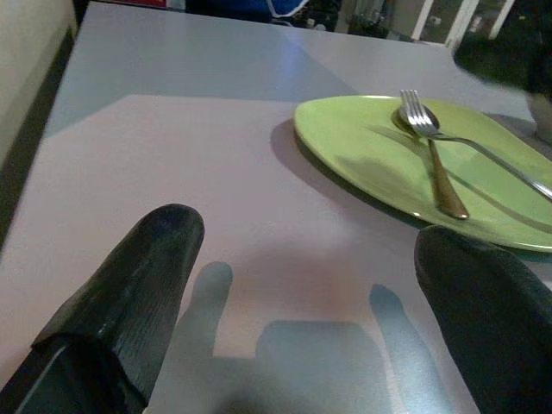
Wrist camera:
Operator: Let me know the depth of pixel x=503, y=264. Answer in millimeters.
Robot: About 73 millimeters.
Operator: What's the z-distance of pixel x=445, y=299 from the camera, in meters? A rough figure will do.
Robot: Maybe 0.09 meters.
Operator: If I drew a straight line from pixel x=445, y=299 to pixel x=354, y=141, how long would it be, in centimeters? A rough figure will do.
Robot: Roughly 21 centimeters in a straight line.
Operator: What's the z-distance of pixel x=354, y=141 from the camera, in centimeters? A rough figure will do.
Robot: That's 28 centimeters.
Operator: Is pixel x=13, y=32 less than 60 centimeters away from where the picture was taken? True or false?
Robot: true
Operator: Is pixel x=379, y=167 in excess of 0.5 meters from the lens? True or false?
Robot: false
